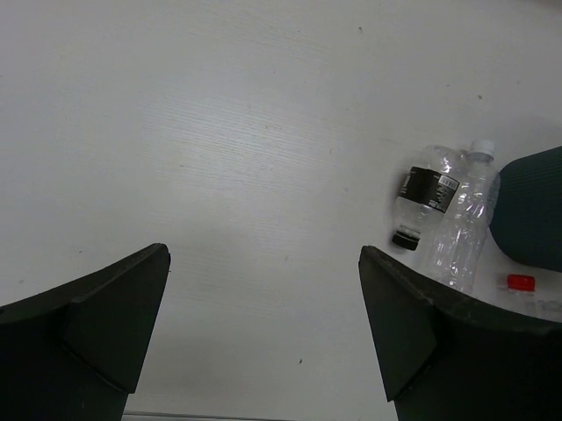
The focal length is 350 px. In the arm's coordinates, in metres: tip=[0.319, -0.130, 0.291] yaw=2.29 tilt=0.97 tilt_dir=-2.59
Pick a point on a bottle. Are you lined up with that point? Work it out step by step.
Bottle: pixel (430, 186)
Going straight down, the gripper lands at: (216, 242)
Gap right in the picture ≈ 0.247 m
Gap up in the picture ≈ 0.068 m
Picture right, in the arm's axes = (cos(yaw), sin(yaw)) = (cos(2.29), sin(2.29)) = (-0.659, 0.752)
Picture up, in the arm's axes = (-sin(yaw), cos(yaw)) = (-0.752, -0.659)
Move = gap right × picture right + gap up × picture up = 0.247 × (-0.659, 0.752) + 0.068 × (-0.752, -0.659) = (-0.214, 0.141) m
New position = tip + move = (0.319, -0.130) + (-0.214, 0.141) = (0.105, 0.011) m
Length of the move = √((-0.214)² + 0.141²) = 0.256 m
Lined up (within 0.02 m)? 0.256 ≥ 0.02, so no
